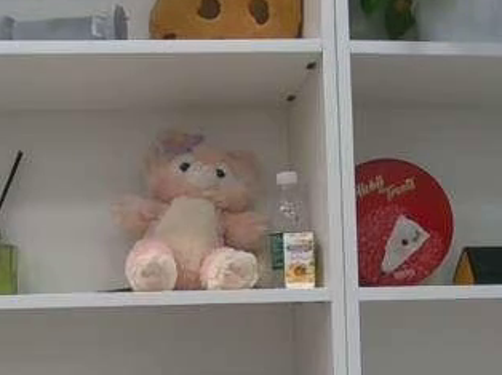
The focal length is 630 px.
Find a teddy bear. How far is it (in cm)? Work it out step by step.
Location: (197, 228)
Edge pixels: (115, 212), (251, 209)
Apparent span = √((251 − 115)² + (212 − 209)²) = 136 px
True span ≈ 21.1 cm
Distance = focal length × true span ÷ apparent span = 630 × 21.1 ÷ 136 = 97.7 cm
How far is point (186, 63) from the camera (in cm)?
84.1
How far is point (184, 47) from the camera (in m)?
0.806
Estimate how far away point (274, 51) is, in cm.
81.6
